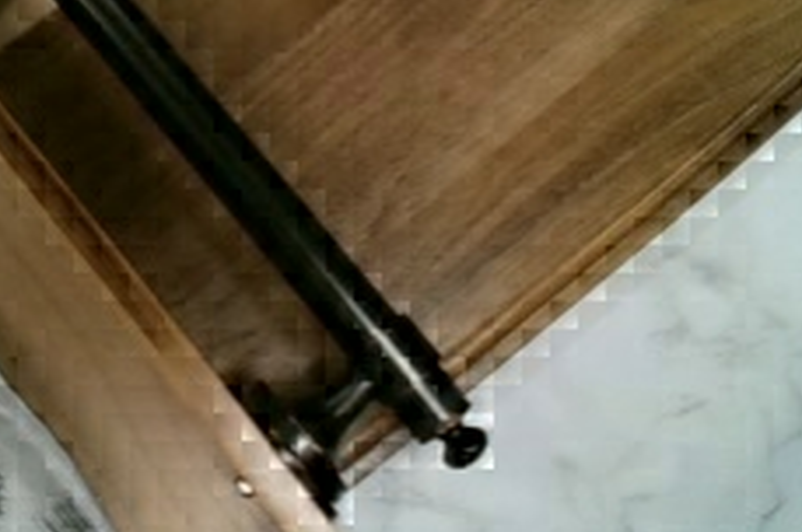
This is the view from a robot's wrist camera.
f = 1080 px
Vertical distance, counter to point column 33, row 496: 52 millimetres
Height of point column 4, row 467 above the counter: 52 millimetres
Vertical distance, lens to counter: 432 millimetres
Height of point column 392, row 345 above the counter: 85 millimetres
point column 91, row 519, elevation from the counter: 45 millimetres
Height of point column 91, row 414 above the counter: 28 millimetres
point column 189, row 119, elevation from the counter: 81 millimetres
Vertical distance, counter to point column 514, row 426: 0 millimetres
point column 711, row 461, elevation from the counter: 0 millimetres
